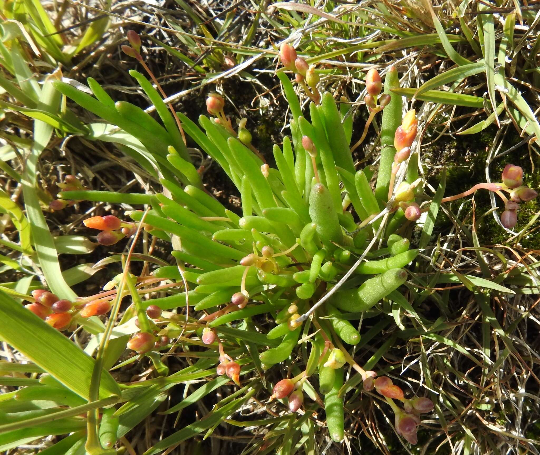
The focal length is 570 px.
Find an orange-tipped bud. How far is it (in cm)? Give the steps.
Pixel: (406, 131)
Edges: (398, 149), (414, 110)
Span in pixels = √((414 − 398)² + (149 − 110)²) = 42 px
Actual span ≈ 1.3 cm
Distance from the camera = focal length × actual span / span in pixels = 570 × 1.3 / 42 = 17.6 cm
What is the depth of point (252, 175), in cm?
19.3
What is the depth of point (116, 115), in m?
0.208
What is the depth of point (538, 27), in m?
0.203
